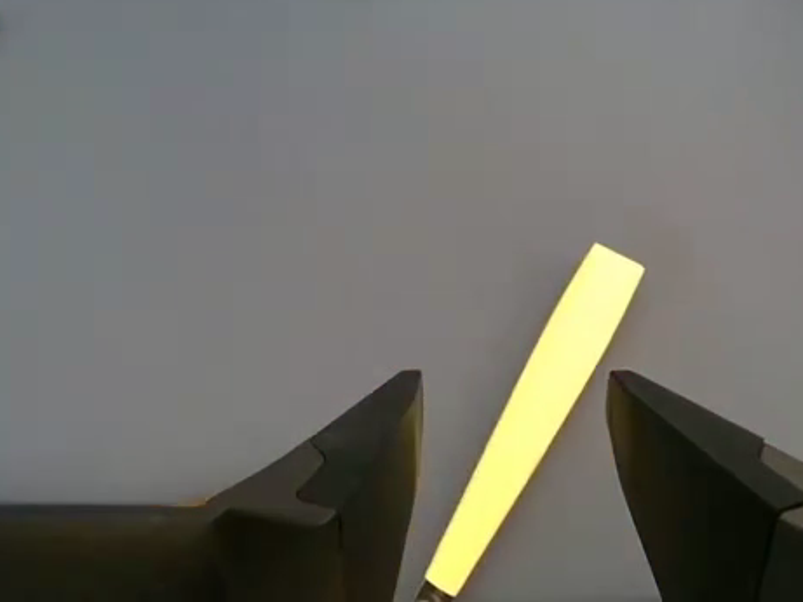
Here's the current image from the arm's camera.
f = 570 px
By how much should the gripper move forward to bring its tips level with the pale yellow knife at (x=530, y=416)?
Approximately 49 millimeters.
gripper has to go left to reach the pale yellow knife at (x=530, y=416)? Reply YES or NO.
NO.
